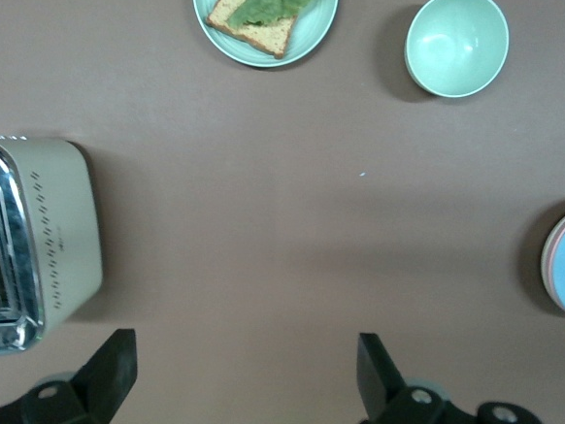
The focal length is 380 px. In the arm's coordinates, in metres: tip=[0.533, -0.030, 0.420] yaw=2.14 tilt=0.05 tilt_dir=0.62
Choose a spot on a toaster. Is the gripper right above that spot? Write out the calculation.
Toaster: pixel (29, 255)
Going straight down, the gripper lands at: (263, 214)
Offset right in the image ≈ -0.258 m
Offset up in the image ≈ -0.018 m
Image right, in the arm's axes = (cos(yaw), sin(yaw)) = (cos(2.14), sin(2.14)) = (-0.539, 0.842)
Image up, in the arm's axes = (-sin(yaw), cos(yaw)) = (-0.842, -0.539)
Move = offset right · image right + offset up · image up = -0.258 · (-0.539, 0.842) + (-0.018) · (-0.842, -0.539) = (0.154, -0.208) m
Goal = tip + move = (0.533, -0.030) + (0.154, -0.208) = (0.687, -0.238) m
Length of the move = √(0.154² + (-0.208)²) = 0.259 m
Lined up (within 0.02 m)? 0.259 ≥ 0.02, so no
